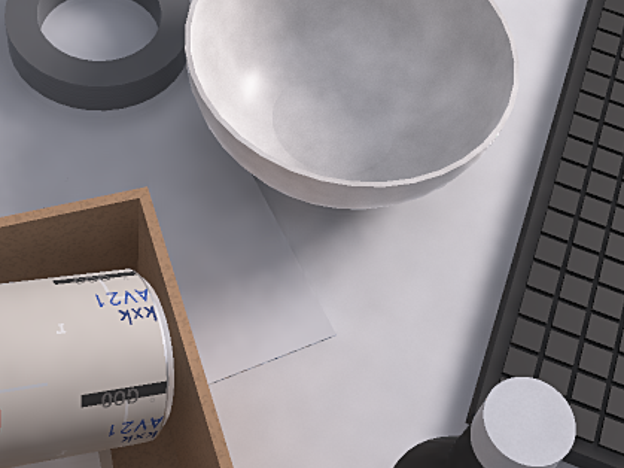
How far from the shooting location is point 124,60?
0.685 meters

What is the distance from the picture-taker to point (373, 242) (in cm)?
67.4

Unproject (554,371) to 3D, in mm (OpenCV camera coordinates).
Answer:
(129, 73, 628)

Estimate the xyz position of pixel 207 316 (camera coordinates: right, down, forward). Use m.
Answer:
(-0.057, 0.045, 0.634)

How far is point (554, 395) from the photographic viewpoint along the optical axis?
1.252 ft

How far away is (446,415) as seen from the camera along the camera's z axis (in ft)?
2.053

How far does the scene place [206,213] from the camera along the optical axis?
66.7 centimetres

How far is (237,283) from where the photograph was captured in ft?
2.121

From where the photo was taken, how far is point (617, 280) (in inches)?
26.11

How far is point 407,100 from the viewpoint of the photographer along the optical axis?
72.0 centimetres

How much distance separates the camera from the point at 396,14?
72.3 centimetres
